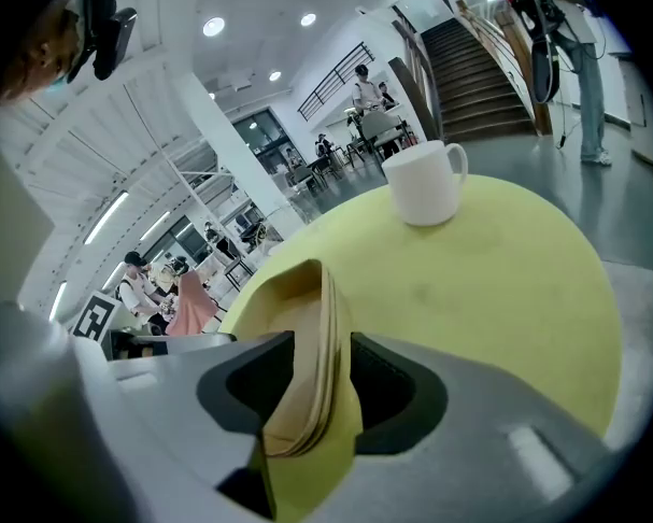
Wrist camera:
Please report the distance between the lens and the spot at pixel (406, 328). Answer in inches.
Roughly 4.7 in from the viewpoint.
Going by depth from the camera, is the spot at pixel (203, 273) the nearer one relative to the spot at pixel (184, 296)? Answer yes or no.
No.
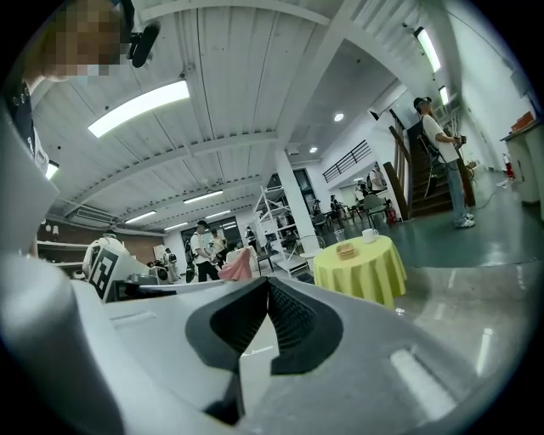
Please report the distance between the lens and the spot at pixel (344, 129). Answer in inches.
Roughly 231.3 in from the viewpoint.
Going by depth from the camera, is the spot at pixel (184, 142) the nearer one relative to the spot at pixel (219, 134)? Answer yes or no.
Yes.
